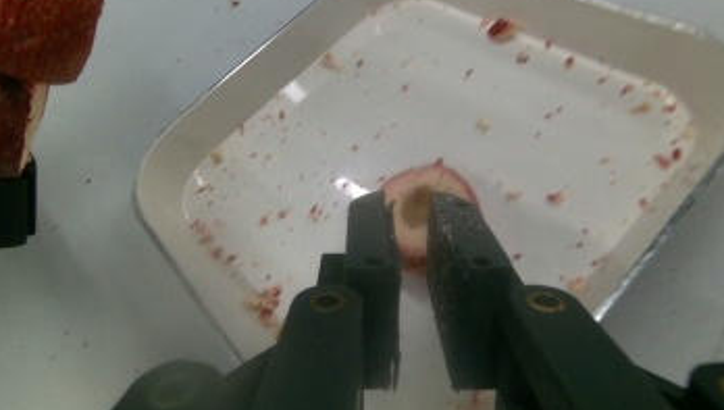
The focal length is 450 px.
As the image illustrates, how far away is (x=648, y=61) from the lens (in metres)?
0.134

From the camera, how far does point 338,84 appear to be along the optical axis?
0.583 ft

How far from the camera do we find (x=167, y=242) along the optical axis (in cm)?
15.4

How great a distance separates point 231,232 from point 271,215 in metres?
0.015

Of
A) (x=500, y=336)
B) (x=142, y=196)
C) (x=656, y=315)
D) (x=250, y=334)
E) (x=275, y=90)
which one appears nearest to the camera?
(x=500, y=336)

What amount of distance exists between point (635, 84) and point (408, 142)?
0.072 m

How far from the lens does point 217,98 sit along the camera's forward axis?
0.575ft

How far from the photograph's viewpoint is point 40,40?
3.15 inches

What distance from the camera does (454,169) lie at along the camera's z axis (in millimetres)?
140

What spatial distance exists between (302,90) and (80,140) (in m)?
0.117

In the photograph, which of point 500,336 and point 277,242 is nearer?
point 500,336

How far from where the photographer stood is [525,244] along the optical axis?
123mm

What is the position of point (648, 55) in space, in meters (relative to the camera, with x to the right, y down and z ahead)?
(0.086, -0.045, 0.133)

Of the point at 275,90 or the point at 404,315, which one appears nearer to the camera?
the point at 404,315

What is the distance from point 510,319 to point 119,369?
13.1cm

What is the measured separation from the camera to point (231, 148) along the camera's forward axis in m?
0.178

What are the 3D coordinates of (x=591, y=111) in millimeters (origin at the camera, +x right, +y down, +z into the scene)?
(71, -29, 137)

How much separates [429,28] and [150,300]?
145mm

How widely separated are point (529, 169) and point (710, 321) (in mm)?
57

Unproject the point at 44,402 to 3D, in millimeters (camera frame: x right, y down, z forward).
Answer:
(-103, 64, 148)

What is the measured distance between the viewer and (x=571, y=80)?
145mm

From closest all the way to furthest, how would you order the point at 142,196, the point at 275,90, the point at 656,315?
the point at 656,315 → the point at 142,196 → the point at 275,90
